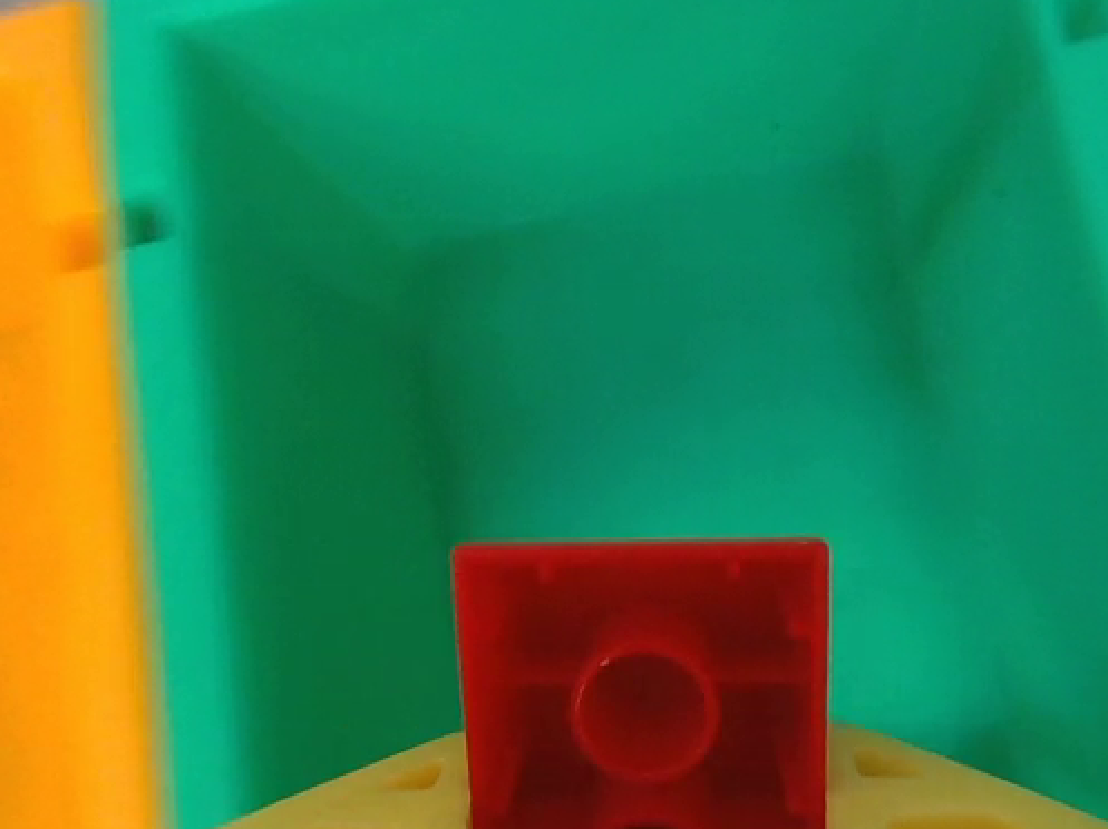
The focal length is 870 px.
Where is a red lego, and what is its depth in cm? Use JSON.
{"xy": [645, 678], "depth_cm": 6.5}
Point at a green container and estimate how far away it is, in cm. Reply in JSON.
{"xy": [551, 221], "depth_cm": 17.3}
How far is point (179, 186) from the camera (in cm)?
10.6
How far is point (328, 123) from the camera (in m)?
0.127
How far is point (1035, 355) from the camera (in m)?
0.110
